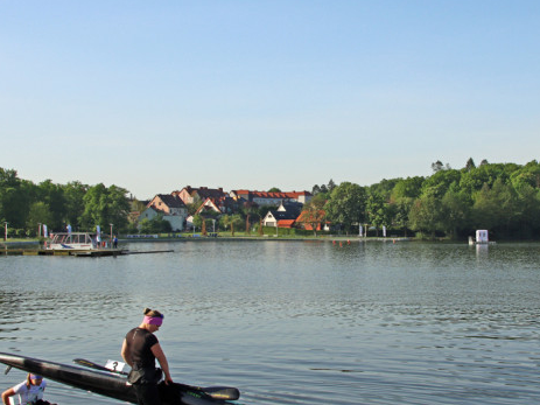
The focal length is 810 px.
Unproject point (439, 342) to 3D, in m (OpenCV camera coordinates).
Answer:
(5.83, 4.84, 27.45)

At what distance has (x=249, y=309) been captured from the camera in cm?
3897

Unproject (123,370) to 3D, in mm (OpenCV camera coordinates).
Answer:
(-2416, 2788, 13507)

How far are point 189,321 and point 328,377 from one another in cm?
1431

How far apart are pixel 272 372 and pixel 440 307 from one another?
62.7ft

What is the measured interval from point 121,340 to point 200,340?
2711mm

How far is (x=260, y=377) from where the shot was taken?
21463 millimetres

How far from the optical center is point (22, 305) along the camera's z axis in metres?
42.5

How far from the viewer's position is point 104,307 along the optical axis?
41.2 metres

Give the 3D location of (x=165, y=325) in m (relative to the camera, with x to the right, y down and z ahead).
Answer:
(-4.27, 5.05, 33.42)

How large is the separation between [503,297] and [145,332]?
35949 mm

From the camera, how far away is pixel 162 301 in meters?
44.1

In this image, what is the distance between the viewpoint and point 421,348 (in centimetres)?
2619

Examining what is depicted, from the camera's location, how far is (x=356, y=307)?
39898 mm

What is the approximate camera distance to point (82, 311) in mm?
39339

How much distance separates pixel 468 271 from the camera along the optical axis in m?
68.4

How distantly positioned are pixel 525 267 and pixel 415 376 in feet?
177

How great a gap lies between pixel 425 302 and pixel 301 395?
945 inches
